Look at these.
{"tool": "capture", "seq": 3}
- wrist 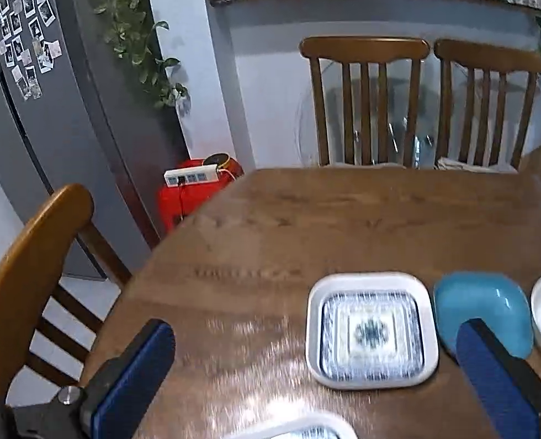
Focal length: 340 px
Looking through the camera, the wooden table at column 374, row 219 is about 53 cm away.
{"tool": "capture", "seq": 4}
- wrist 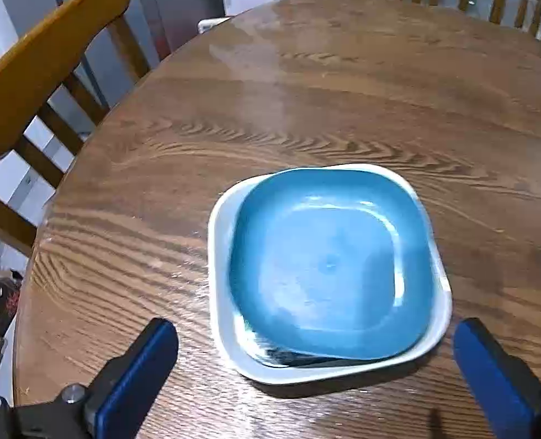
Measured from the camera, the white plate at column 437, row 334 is 17 cm away.
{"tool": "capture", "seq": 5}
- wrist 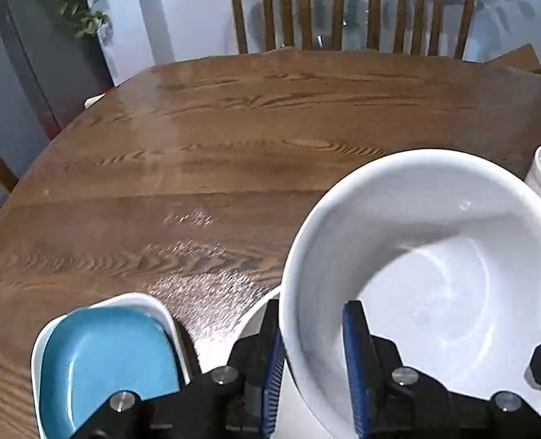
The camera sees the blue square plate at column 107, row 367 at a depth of 23 cm.
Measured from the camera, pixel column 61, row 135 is 47 cm away.
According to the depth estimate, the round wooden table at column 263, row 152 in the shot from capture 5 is 37 cm from the camera.
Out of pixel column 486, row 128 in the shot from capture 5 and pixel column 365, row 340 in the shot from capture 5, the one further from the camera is pixel column 486, row 128 in the shot from capture 5.
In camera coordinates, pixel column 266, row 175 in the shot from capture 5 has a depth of 35 cm.
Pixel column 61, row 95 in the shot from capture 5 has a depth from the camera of 103 cm.
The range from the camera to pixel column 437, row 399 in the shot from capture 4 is 17 cm.
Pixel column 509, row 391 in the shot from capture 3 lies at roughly 6 cm from the camera.
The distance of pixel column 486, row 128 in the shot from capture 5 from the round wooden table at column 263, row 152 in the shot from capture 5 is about 30 cm.
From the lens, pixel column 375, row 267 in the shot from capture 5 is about 15 cm away.
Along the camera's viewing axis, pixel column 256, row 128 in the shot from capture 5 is 40 cm out.
